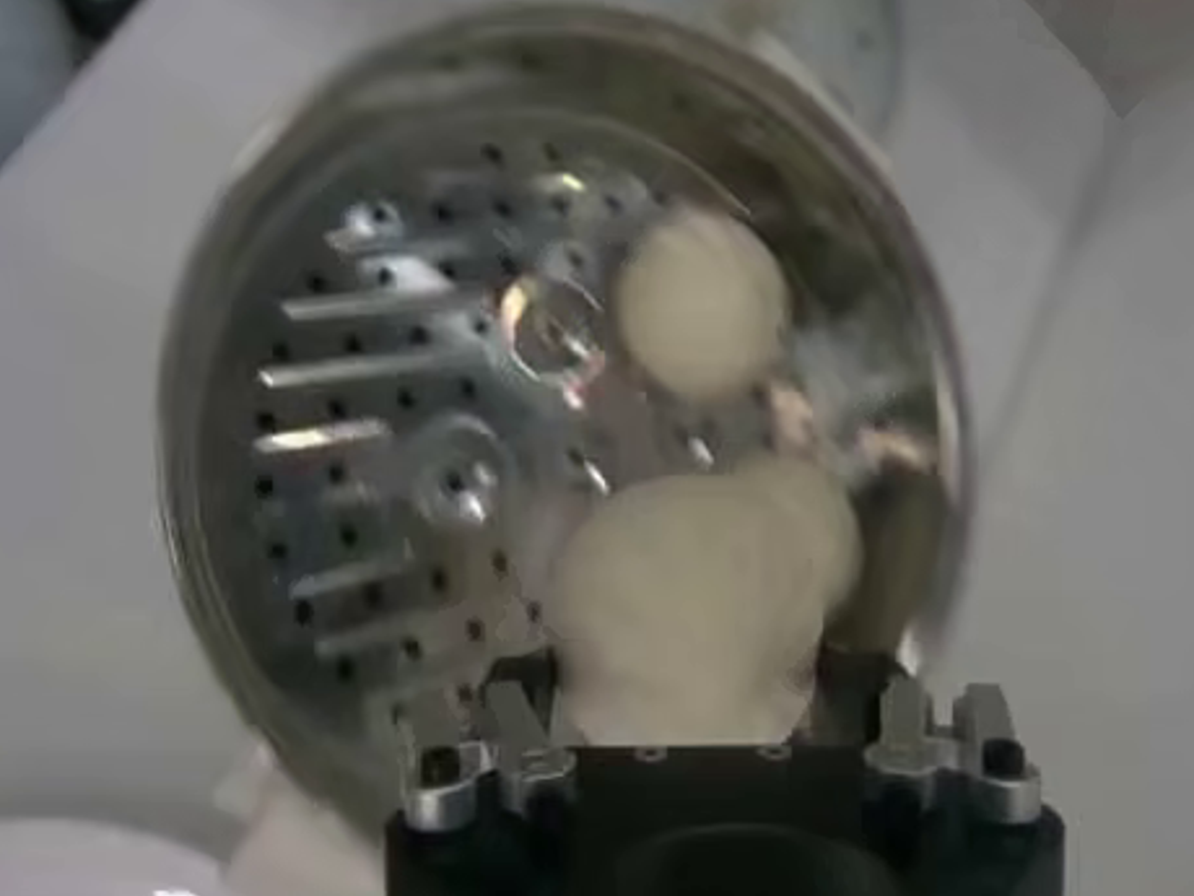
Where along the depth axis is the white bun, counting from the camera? 13.2 inches from the camera.
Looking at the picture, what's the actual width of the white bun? The white bun: about 3.0 inches.
